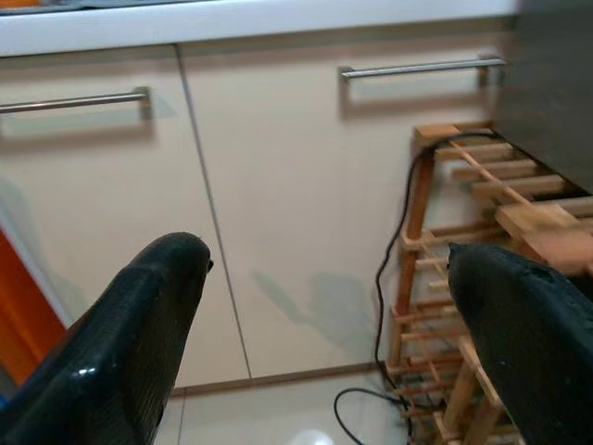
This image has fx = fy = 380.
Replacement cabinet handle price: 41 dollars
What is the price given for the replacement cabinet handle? 41 dollars
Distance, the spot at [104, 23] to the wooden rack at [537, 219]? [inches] 17.6
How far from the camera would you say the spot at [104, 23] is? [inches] 15.2
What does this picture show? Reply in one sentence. A gripper with two dark fingers is in front of pale cabinet doors with metal handles, with a wooden rack and a black cable on the right.
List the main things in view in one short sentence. Cabinet doors, metal handles, a wooden rack, a black cable, a tiled floor and two dark gripper fingers are in view.
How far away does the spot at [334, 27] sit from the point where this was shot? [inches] 16.1
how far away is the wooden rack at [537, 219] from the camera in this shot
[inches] 11.7
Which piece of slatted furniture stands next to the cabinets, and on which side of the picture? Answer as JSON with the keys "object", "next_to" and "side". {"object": "wooden rack", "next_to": "cabinets", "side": "right"}
